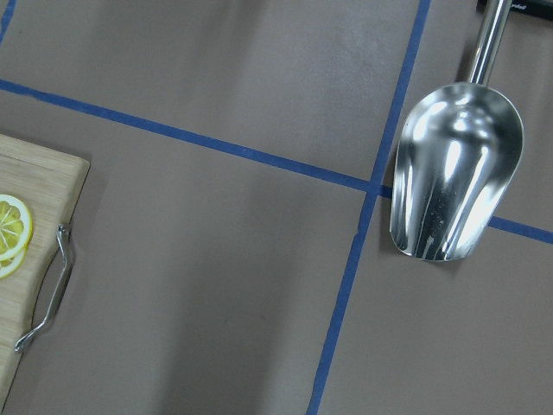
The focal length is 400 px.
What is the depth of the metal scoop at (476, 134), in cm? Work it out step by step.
Actual size ≈ 9.1 cm
Endpoints: (415, 107), (520, 155)
Size in pixels = √((520 - 415)² + (155 - 107)²) = 115 px
Distance = focal length · actual size / size in pixels = 400 · 9.1 / 115 = 31.7 cm
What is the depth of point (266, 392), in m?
0.342
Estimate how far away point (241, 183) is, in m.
0.367
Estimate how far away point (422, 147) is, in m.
0.329
